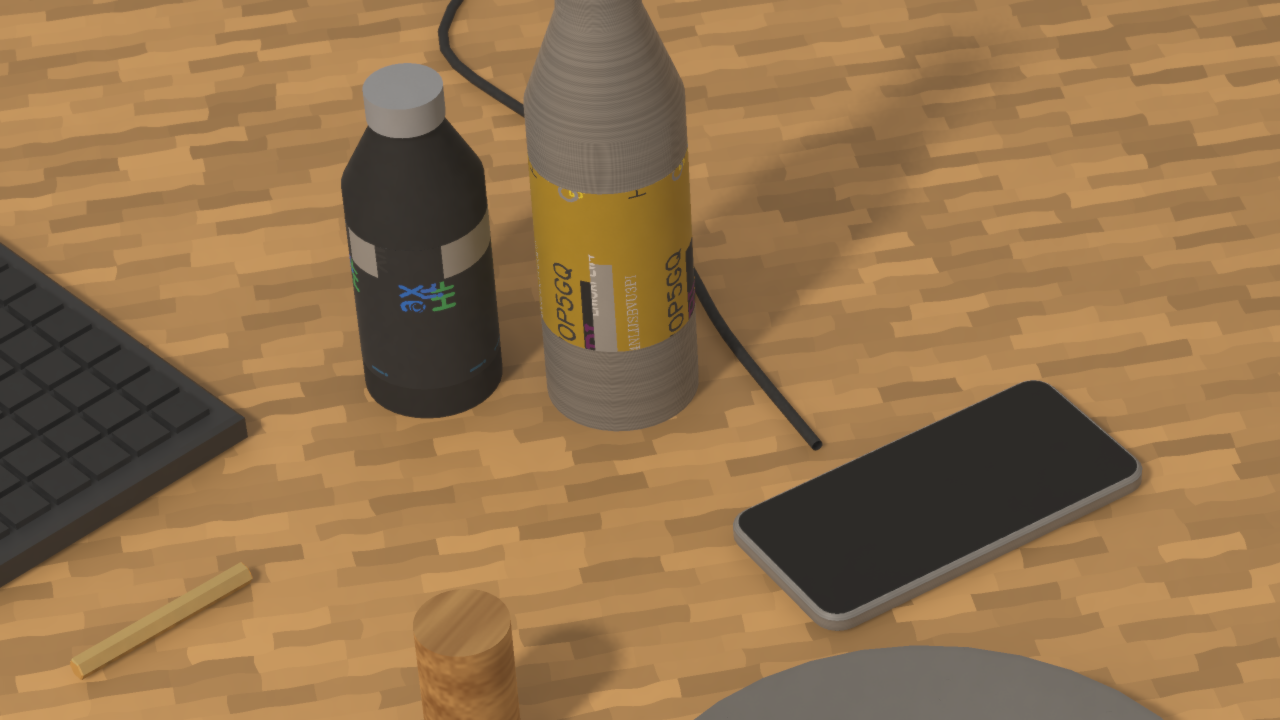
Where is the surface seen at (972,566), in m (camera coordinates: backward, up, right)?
(-1.326, -0.076, 0.122)

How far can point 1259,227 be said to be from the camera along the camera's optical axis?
1.479 m

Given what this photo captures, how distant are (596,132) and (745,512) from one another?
0.507 feet

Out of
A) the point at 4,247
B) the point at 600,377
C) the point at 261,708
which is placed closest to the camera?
the point at 261,708

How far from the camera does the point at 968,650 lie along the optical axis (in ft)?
4.145

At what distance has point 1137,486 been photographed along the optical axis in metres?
1.356

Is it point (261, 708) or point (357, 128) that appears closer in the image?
point (261, 708)

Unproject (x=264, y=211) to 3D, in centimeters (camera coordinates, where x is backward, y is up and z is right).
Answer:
(-151.9, 6.3, -15.8)

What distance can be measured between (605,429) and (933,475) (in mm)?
132

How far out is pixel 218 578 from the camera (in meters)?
1.333

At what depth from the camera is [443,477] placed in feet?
4.537

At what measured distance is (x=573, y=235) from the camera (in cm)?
134.2

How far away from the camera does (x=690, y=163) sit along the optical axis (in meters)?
1.531

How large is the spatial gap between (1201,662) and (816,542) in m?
0.148

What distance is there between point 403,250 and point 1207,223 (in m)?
0.346

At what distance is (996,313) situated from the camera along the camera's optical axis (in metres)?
1.444
